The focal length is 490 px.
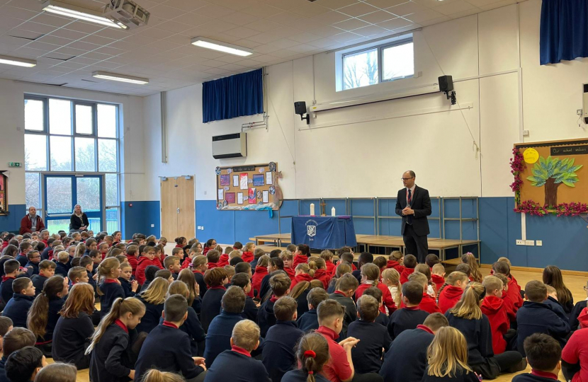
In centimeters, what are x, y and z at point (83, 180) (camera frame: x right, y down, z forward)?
(-668, -35, 1545)

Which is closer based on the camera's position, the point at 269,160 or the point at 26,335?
the point at 26,335

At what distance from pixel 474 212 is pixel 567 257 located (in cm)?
175

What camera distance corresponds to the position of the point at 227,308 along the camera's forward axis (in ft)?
11.5

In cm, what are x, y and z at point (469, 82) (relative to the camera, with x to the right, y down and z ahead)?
(340, -211, 941)

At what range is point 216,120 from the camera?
14.3m

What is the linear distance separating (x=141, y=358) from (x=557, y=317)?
3144 mm

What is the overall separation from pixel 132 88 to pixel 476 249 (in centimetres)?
1126

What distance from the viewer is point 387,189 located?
10672 mm

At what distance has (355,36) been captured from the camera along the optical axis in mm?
10586

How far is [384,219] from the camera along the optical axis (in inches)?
422

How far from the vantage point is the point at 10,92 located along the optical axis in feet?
44.6

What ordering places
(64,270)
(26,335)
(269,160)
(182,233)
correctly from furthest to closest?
(182,233), (269,160), (64,270), (26,335)

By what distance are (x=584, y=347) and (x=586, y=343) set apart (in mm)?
27

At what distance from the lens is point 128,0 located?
7.47 metres

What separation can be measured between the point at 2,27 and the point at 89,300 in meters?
8.05

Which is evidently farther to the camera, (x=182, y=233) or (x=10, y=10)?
(x=182, y=233)

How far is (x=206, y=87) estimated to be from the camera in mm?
14500

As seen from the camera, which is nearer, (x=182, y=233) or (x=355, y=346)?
(x=355, y=346)

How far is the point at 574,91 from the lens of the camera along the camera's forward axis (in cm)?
822

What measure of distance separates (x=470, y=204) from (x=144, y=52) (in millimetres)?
8034

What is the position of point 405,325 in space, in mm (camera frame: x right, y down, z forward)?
(829, 997, 3609)

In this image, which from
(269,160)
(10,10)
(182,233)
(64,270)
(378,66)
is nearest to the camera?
(64,270)
